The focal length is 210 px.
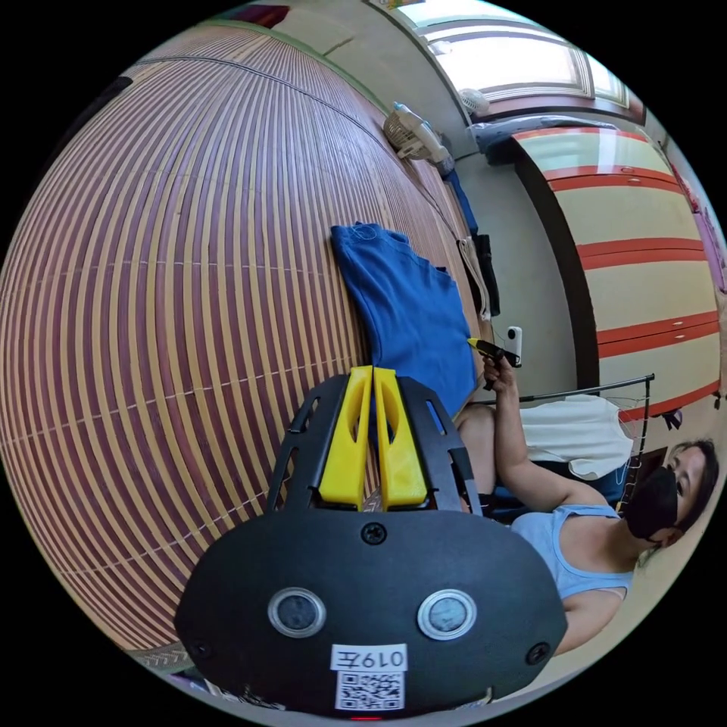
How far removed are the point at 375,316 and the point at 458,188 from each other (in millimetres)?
2333

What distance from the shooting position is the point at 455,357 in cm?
61.5

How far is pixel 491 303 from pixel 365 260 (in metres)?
1.178

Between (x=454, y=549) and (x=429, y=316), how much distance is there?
45.6 centimetres

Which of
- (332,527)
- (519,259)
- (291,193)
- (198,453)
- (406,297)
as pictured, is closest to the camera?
(332,527)

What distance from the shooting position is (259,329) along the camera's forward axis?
0.540 feet

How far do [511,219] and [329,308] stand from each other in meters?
2.436

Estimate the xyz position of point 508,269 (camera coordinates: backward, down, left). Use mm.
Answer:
(-1710, -1012, -1398)

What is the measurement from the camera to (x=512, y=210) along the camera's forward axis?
1.476 m

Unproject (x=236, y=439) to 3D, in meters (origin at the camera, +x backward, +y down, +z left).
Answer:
(-0.143, 0.053, 0.103)

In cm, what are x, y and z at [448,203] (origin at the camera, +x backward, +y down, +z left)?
(-129.6, -131.3, -63.2)

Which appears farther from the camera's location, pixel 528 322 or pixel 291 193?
pixel 528 322

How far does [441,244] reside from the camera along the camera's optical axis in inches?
29.57

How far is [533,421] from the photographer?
3.628 feet

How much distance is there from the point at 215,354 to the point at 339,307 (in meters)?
0.149

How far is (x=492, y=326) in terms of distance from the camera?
1922mm

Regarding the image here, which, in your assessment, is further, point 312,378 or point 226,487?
point 312,378

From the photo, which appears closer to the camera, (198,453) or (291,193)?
(198,453)

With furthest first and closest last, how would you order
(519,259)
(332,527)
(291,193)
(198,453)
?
1. (519,259)
2. (291,193)
3. (198,453)
4. (332,527)

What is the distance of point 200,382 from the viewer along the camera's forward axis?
12.4 centimetres

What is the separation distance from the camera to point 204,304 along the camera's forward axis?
5.00 inches

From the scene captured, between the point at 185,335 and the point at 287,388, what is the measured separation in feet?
0.319

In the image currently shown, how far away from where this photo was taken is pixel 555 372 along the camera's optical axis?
1634mm
